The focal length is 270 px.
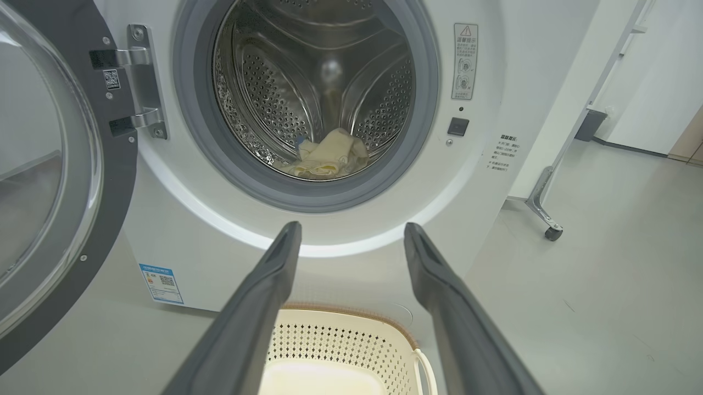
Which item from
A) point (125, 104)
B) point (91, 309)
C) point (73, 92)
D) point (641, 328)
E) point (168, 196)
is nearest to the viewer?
point (73, 92)

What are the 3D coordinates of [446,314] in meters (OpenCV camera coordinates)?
(0.026, 0.034, 0.073)

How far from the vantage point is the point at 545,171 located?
3.397 ft

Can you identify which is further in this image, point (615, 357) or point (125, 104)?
point (615, 357)

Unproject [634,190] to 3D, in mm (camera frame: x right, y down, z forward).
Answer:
(1667, 8, 1522)

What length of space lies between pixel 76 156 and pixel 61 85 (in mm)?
63

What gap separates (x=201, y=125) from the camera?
0.357 meters

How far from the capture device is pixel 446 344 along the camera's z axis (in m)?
0.069

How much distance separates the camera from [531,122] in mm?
318

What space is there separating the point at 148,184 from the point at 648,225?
6.136 feet

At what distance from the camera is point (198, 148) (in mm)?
371

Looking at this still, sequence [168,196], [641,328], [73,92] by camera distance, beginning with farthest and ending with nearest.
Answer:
[641,328]
[168,196]
[73,92]

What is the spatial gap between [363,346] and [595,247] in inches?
40.69

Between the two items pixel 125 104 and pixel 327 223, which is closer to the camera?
pixel 125 104

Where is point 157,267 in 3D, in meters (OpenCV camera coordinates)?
(-0.348, 0.141, 0.467)

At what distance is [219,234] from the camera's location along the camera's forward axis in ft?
1.369

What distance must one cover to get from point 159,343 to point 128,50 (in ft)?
1.633

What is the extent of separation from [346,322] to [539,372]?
17.58 inches

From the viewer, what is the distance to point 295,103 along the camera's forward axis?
681mm

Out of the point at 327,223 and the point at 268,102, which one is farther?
the point at 268,102

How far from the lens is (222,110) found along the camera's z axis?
414mm

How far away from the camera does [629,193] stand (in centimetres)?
146.7

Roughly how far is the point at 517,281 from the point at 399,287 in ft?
1.698
